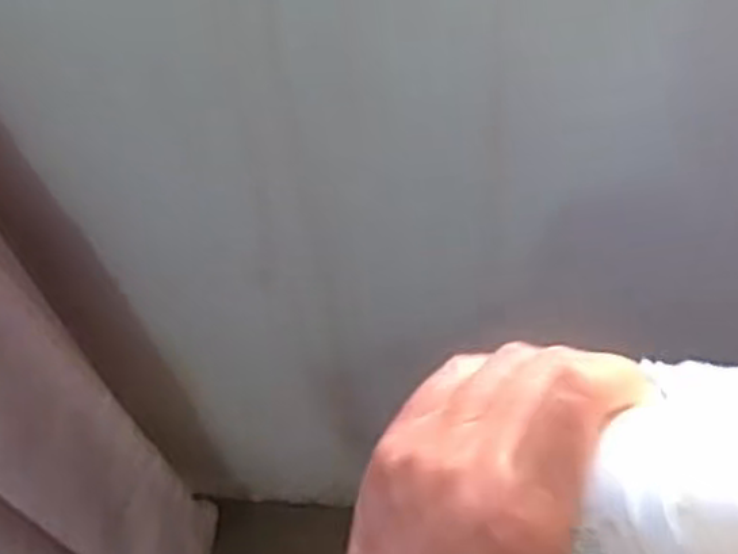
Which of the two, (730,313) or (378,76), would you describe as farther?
(730,313)

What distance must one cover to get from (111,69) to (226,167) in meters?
0.10

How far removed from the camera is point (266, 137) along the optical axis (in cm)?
62.4

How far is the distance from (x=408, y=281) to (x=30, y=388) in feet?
0.89

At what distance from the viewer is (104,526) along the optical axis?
930 mm

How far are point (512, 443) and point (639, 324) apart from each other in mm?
449

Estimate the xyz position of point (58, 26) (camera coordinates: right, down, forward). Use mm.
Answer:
(-164, -134, 563)

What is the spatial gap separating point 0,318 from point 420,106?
30.4 cm

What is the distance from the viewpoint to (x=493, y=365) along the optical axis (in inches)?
12.12

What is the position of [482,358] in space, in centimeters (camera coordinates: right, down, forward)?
(3.6, 2.5, 31.5)

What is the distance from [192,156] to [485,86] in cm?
20.9

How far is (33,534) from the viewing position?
862mm

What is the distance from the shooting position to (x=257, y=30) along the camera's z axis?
537 mm

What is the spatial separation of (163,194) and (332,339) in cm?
19.4

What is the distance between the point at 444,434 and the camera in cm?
29.6

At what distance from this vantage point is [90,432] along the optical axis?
824mm

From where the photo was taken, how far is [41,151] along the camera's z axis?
675 millimetres

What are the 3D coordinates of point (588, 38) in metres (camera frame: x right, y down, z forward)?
(0.110, -0.119, 0.494)

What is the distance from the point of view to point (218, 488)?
1064 mm
